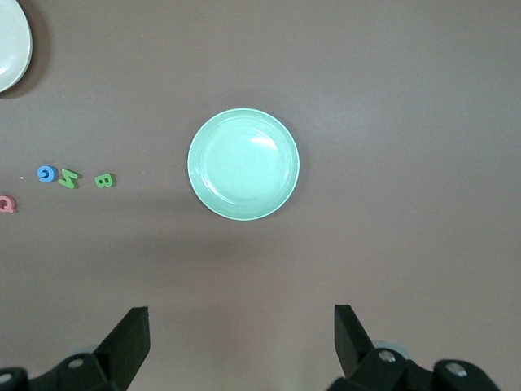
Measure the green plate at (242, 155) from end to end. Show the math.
True size ≈ 19.8 cm
Edges: (243, 108), (243, 220)
Size in pixels = 220 - 108 = 112 px
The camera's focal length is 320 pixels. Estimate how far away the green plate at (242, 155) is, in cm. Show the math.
Depth = focal length * true size / size in pixels = 320 * 19.8 / 112 = 56.6 cm
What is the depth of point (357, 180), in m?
0.580
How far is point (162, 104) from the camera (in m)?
0.572
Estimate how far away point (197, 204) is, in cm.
59.5
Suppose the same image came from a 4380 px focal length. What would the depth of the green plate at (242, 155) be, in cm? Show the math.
Depth = focal length * true size / size in pixels = 4380 * 19.8 / 112 = 774.3 cm
